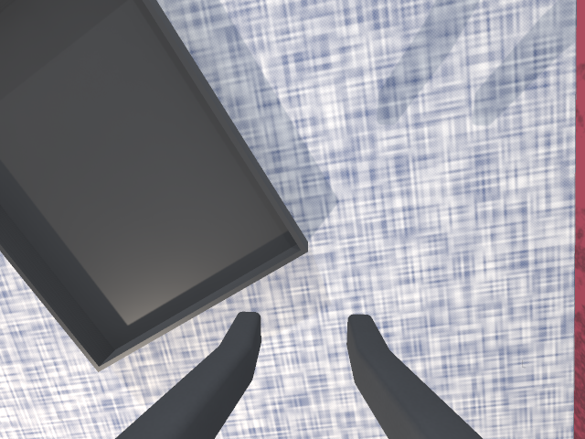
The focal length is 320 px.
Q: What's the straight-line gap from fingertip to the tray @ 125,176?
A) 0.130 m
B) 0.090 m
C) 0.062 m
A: A
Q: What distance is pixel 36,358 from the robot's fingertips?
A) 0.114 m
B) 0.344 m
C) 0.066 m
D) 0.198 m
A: D
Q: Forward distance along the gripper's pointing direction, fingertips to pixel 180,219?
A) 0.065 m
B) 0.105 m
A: A
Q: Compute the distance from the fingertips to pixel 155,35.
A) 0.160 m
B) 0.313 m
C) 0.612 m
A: A
